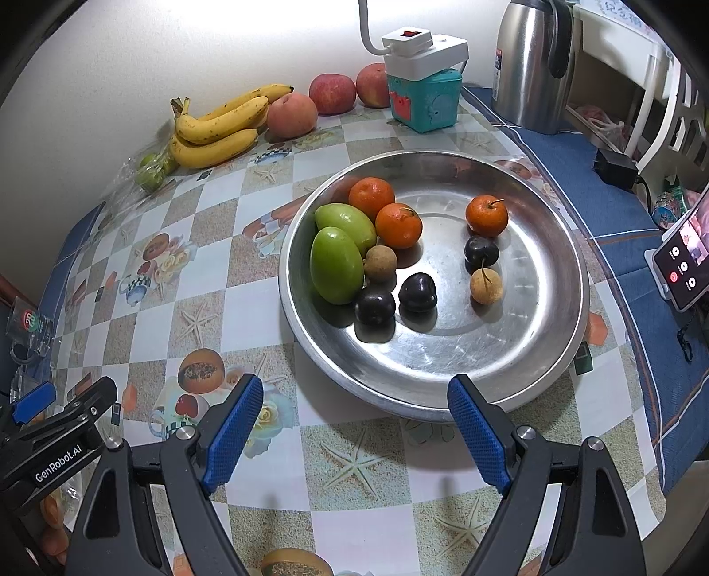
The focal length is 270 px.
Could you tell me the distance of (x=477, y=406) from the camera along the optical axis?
85 mm

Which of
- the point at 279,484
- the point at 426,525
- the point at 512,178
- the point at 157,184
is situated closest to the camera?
the point at 426,525

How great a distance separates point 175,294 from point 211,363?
3.89 inches

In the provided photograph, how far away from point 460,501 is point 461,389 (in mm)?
102

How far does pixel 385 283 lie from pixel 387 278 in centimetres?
1.0

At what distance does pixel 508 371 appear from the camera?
15.8cm

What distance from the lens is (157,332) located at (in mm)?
224

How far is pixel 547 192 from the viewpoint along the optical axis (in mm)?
223

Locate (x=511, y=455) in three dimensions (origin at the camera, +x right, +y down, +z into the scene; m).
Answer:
(0.046, 0.044, 0.061)

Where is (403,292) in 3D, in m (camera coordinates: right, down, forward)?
(0.034, -0.008, 0.182)

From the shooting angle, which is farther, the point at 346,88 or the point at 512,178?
the point at 346,88

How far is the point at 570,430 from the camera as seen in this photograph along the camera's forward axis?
0.133 meters

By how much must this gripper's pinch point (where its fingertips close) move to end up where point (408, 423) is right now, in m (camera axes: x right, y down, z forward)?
(0.034, 0.040, 0.032)

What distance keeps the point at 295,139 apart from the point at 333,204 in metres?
0.210

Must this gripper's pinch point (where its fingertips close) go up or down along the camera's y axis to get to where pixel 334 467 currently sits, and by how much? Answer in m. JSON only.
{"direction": "down", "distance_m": 0.070}

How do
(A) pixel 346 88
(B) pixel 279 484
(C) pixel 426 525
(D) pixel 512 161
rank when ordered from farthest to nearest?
(A) pixel 346 88 → (D) pixel 512 161 → (B) pixel 279 484 → (C) pixel 426 525

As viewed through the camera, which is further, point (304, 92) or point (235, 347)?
point (304, 92)

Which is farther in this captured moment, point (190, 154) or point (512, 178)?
point (190, 154)

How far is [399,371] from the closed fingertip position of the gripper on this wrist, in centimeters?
5.6

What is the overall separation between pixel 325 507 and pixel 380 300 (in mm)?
145

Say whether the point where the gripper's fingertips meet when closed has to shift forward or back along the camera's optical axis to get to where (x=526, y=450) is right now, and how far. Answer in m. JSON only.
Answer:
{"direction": "back", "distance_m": 0.070}

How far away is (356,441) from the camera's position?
0.161 metres

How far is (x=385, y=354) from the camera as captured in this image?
183mm

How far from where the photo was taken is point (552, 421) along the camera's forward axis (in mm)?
140

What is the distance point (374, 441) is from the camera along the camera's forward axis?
0.522 ft

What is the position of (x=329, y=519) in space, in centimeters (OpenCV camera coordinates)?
(-1.6, 14.1, 13.8)

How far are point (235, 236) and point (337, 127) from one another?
0.720 ft
